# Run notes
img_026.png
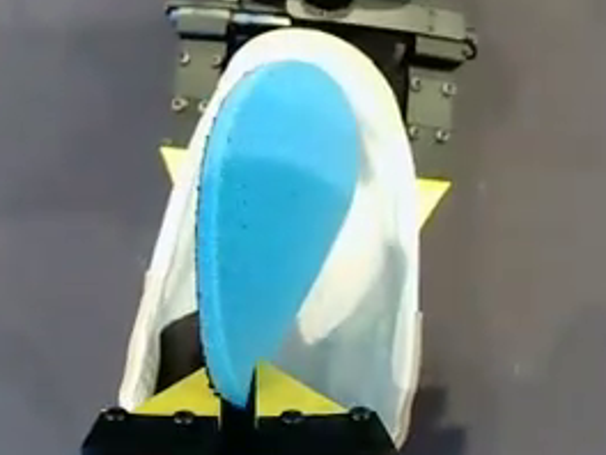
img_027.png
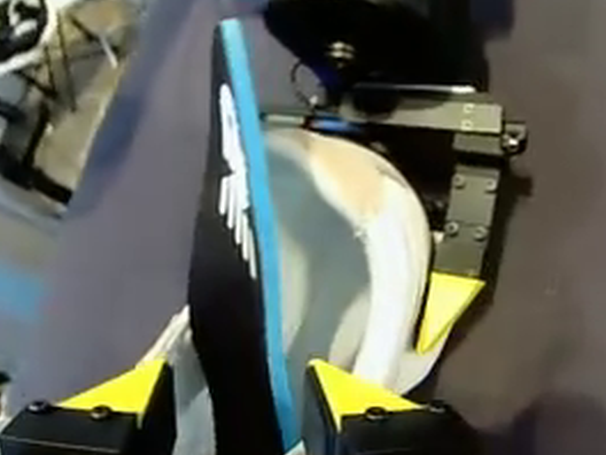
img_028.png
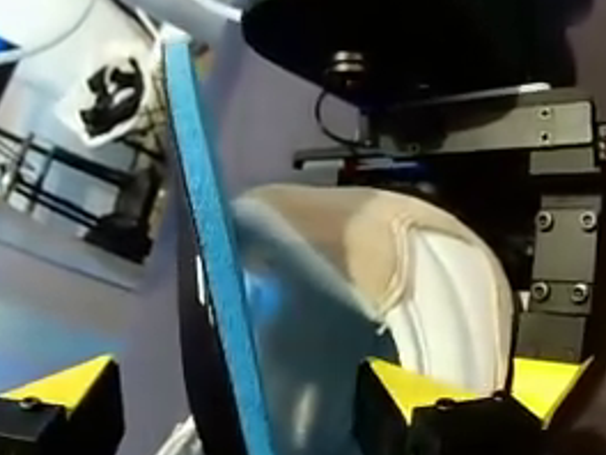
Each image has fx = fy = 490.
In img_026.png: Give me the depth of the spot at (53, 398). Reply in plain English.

It's about 24.0 centimeters away.

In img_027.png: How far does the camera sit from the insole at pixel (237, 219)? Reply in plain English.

Approximately 15.8 centimeters.

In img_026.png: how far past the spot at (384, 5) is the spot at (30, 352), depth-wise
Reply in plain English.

Depth difference is 6.4 centimeters.

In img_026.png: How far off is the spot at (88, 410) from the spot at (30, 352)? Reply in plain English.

About 4.8 centimeters, straight-line.

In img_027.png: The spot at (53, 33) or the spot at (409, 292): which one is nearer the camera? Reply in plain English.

That would be the spot at (409, 292).

